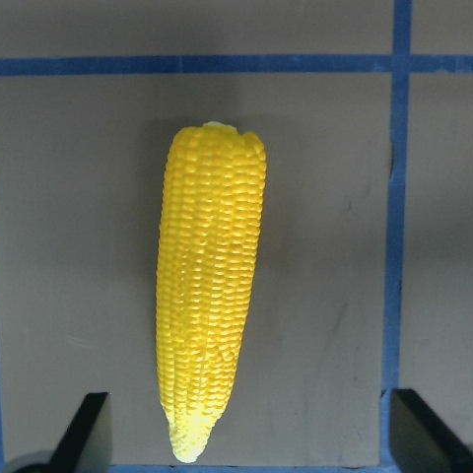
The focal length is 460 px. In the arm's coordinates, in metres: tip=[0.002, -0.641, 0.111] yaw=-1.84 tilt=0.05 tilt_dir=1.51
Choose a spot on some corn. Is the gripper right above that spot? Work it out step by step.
Corn: pixel (215, 165)
Where the gripper would land: (241, 334)
Gap right in the image ≈ -0.012 m
Gap up in the image ≈ 0.085 m
Image right, in the arm's axes = (cos(yaw), sin(yaw)) = (cos(-1.84), sin(-1.84)) = (-0.266, -0.964)
Image up, in the arm's axes = (-sin(yaw), cos(yaw)) = (0.964, -0.266)
Move = gap right × image right + gap up × image up = -0.012 × (-0.266, -0.964) + 0.085 × (0.964, -0.266) = (0.085, -0.011) m
Goal = tip + move = (0.002, -0.641) + (0.085, -0.011) = (0.087, -0.652) m
Length of the move = √(0.085² + (-0.011)²) = 0.086 m
Lined up (within 0.02 m)? 0.086 ≥ 0.02, so no
